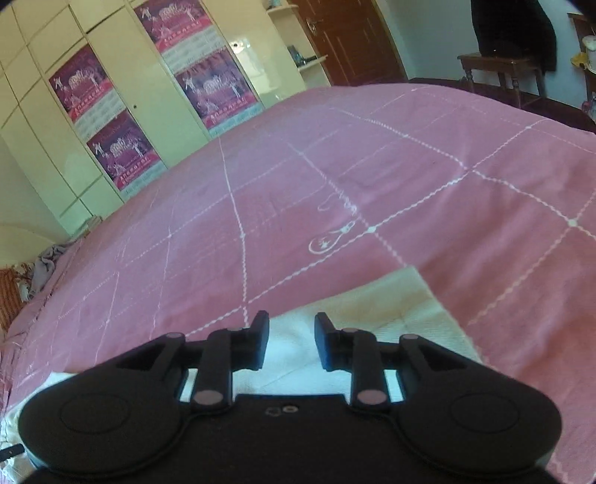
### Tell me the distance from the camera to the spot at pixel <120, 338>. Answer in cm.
32.9cm

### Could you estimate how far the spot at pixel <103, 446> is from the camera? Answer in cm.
3.5cm

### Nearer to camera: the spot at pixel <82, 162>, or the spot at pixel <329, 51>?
The spot at pixel <82, 162>

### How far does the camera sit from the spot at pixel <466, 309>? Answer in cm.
16.7cm

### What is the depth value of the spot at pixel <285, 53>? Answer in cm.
152.0cm

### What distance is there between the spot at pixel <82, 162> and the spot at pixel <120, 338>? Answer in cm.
181.2cm

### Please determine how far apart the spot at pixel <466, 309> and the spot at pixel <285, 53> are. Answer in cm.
194.9cm

